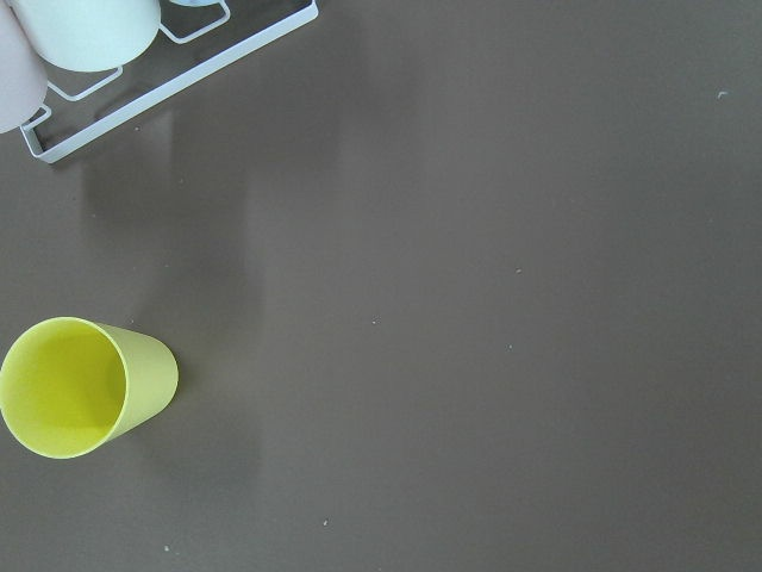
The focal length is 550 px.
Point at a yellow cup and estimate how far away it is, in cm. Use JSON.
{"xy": [82, 386], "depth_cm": 36.0}
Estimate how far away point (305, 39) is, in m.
0.40
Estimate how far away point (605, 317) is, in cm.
35.8
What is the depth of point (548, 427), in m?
0.36
